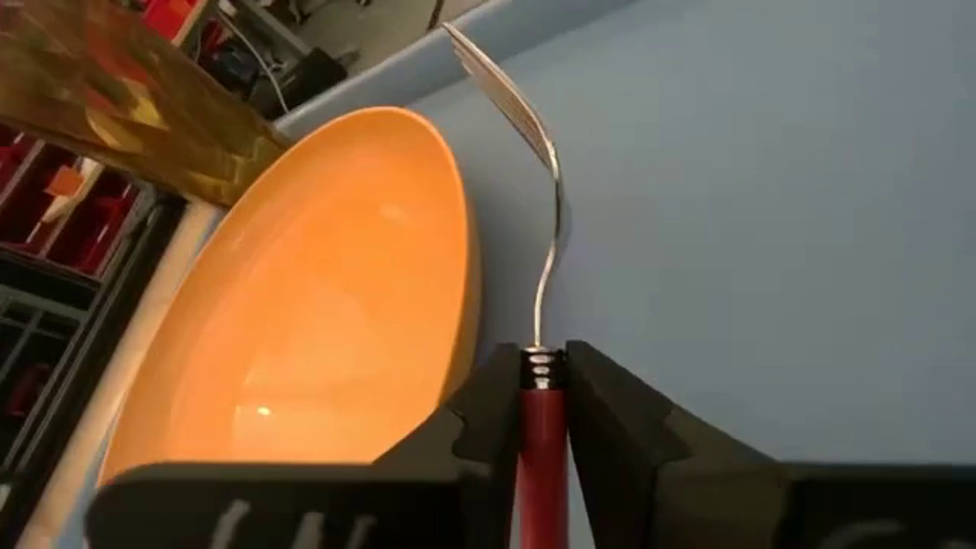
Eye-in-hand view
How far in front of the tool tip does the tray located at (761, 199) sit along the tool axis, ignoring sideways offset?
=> Something like 35 mm.
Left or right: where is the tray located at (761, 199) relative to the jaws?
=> Confirmed: right.
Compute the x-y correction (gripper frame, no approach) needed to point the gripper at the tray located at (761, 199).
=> Move the gripper 62 mm to the right and 29 mm up.
